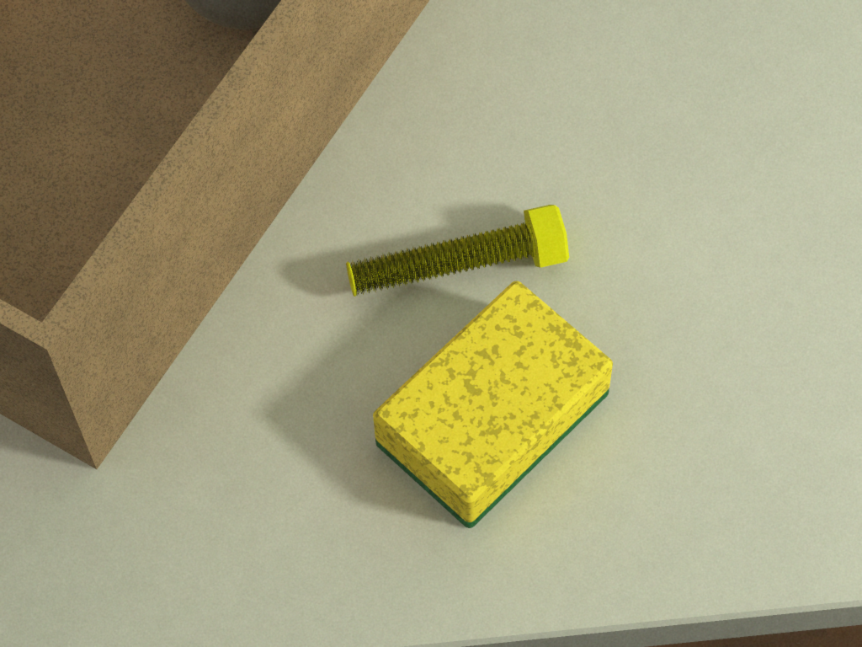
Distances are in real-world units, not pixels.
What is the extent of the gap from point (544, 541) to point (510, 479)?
0.096 feet

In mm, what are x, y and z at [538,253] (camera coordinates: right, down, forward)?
(46, -30, 939)

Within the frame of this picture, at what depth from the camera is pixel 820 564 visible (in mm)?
896

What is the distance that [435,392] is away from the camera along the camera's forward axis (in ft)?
2.94

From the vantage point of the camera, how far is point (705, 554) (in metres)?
0.90

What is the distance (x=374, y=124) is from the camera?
38.92 inches

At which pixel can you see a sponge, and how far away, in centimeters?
(492,403), 89.4 centimeters

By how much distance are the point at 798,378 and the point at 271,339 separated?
0.23 metres

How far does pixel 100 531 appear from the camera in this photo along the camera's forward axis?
0.91m

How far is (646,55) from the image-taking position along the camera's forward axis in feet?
3.29

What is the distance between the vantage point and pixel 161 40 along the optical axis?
100.6 cm

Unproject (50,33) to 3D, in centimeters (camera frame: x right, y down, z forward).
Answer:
(-17.5, -13.3, 100.9)

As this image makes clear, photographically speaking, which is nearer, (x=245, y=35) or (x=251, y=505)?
(x=251, y=505)

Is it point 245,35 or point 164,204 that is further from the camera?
point 245,35

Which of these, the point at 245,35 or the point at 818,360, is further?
the point at 245,35

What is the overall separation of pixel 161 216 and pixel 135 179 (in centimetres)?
13.1

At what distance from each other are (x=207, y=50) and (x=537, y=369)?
0.23 meters

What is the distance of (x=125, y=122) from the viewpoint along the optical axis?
3.240 ft
